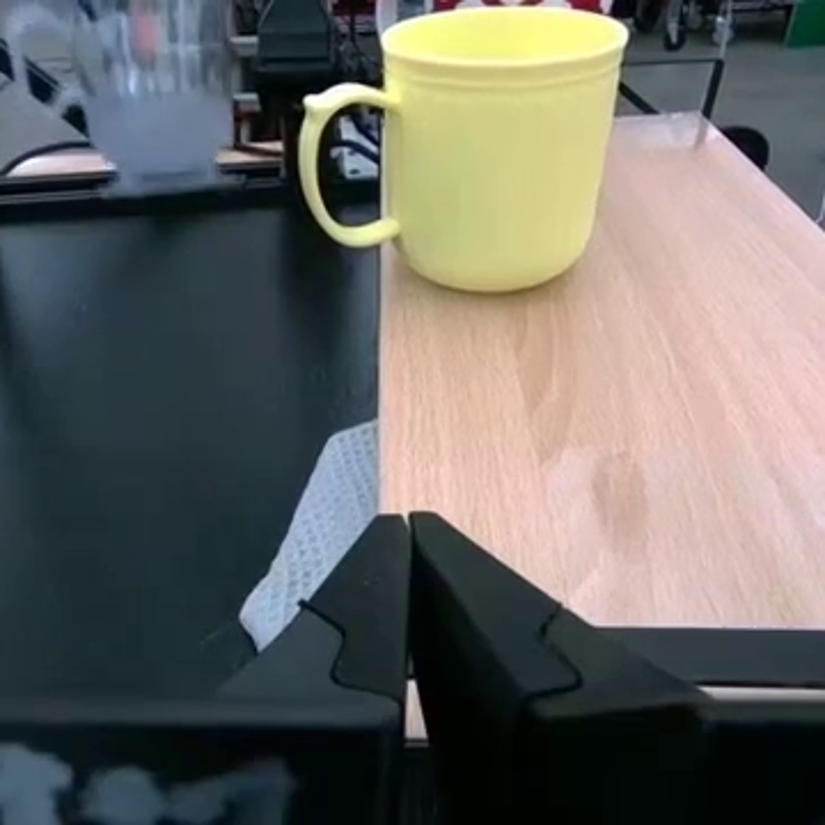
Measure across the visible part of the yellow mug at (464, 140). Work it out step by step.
Real span ≈ 11.0 cm
Edges: (306, 113), (604, 165)
Apparent span = √((604 - 306)² + (165 - 113)²) = 303 px
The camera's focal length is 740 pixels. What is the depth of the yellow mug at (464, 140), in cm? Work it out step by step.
Distance = focal length · real span / apparent span = 740 · 11.0 / 303 = 26.9 cm
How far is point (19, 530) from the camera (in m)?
0.41
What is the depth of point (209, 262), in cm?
64.0
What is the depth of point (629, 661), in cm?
6.3
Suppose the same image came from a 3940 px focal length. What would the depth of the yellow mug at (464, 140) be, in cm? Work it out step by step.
Distance = focal length · real span / apparent span = 3940 · 11.0 / 303 = 143.0 cm
